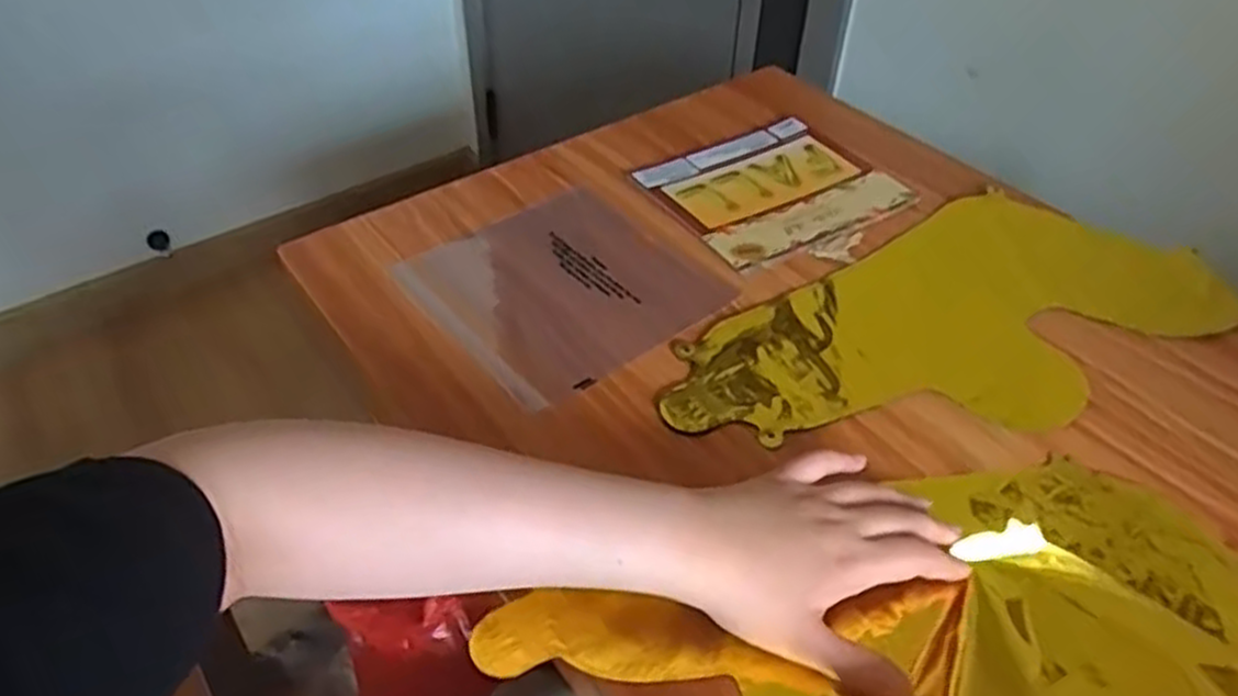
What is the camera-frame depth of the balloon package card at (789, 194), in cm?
73.1
